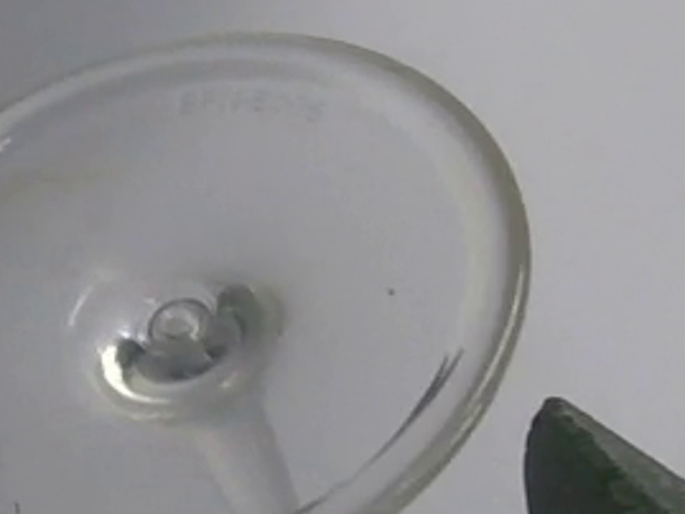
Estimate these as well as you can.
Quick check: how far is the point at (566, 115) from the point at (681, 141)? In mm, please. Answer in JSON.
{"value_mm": 69}

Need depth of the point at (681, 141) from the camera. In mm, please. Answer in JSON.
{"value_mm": 647}

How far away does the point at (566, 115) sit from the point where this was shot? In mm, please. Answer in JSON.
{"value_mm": 641}

